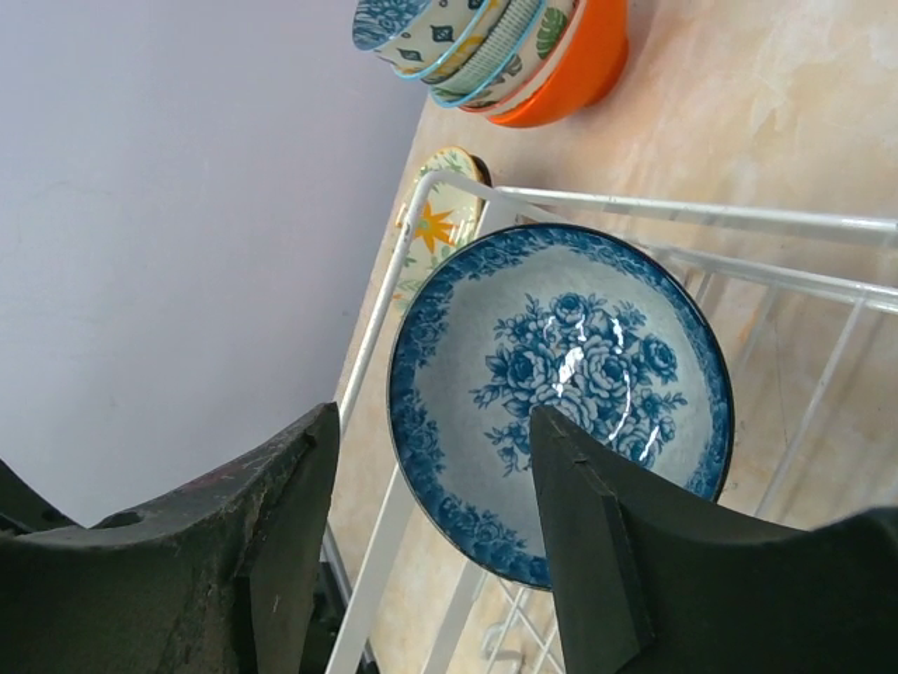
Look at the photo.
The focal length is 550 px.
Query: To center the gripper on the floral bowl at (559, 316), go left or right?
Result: Right
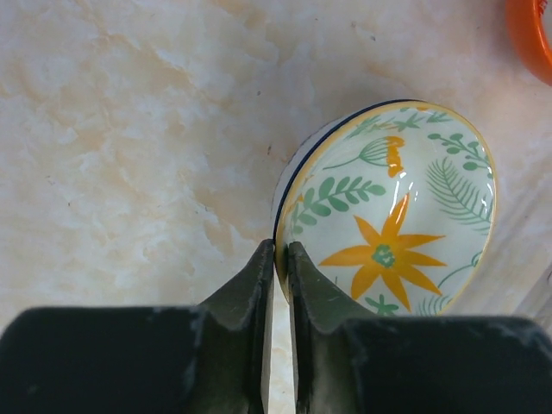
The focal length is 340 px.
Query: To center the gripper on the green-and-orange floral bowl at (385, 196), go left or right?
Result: Right
